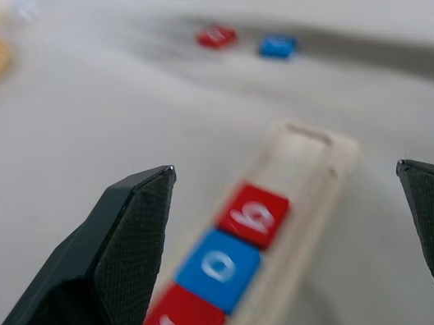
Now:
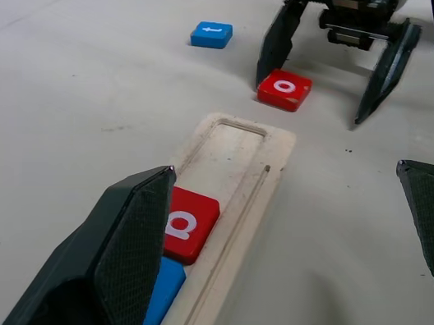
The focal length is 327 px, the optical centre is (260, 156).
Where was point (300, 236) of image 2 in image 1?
[363, 234]
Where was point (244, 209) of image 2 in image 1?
[311, 207]
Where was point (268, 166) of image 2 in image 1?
[332, 169]
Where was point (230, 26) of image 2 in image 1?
[293, 39]
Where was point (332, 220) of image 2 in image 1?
[393, 221]
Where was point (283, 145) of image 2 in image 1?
[347, 150]
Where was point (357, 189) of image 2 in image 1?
hidden
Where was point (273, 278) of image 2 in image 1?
[337, 269]
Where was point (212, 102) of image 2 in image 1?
[279, 109]
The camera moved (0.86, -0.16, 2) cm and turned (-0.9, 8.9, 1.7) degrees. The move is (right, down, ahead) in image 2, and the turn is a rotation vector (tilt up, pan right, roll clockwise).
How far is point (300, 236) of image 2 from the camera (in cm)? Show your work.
Same point in image 1: (363, 234)
Lens distortion: small
With the camera's turn undone = (363, 234) rotated by (0.9, -8.9, -1.7) degrees = (311, 224)
Parallax in y = 224 - 236 = -12 px
Pixels from centre = 224 - 156 = 68 px
Depth = (focal length · move down - pixels from centre · move ahead) / parallax = (327 · (-0.16) - 68 · 2) / (-12) = (-52.32 - 136) / (-12) = -188.32 / (-12) = 15.7 cm
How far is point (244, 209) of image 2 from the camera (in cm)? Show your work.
Same point in image 1: (311, 207)
Lens distortion: small
With the camera's turn undone = (311, 207) rotated by (0.9, -8.9, -1.7) degrees = (261, 200)
Parallax in x = 261 - 244 = 17 px
Pixels from centre = 261 - 260 = 1 px
Depth = (focal length · move right - pixels from centre · move ahead) / parallax = (327 · 0.86 - 1 · 2) / 17 = (281.22 - 2) / 17 = 279.22 / 17 = 16.4 cm
